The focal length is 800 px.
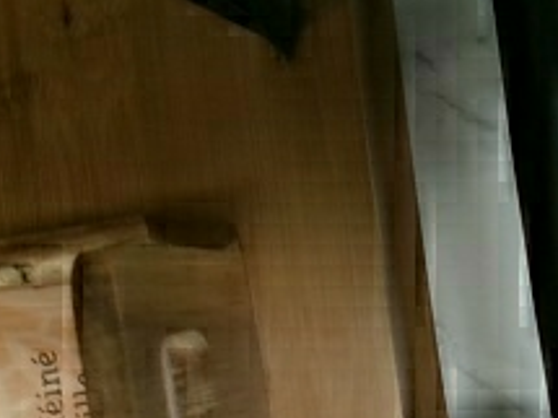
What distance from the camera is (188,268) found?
141 mm

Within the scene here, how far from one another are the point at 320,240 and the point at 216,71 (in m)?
0.044

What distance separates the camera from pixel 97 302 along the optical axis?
4.48 inches

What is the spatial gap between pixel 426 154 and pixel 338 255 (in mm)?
133

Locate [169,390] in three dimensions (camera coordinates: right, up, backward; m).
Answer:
(-0.017, -0.028, -0.124)

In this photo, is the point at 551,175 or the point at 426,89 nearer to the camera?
the point at 551,175

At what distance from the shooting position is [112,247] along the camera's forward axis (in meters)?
0.116

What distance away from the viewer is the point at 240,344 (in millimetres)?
160

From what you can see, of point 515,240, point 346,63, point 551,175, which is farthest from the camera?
point 515,240

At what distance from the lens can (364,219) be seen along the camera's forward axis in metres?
0.167

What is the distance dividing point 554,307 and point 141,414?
0.409 ft

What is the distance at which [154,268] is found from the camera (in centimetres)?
12.7

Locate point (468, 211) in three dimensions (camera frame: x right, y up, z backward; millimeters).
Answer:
(68, -1, -286)

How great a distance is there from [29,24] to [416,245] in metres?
0.153

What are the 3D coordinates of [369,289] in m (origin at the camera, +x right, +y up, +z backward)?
(0.019, -0.017, -0.166)

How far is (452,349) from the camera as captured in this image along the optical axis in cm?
28.5

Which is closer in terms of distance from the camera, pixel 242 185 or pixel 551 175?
pixel 242 185

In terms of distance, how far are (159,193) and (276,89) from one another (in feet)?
0.113

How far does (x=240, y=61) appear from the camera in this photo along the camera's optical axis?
0.175 metres

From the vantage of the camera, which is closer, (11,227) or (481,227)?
(11,227)

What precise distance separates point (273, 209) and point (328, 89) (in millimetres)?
28

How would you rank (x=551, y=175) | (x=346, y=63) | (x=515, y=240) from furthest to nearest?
(x=515, y=240) → (x=551, y=175) → (x=346, y=63)

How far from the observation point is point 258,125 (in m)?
0.174
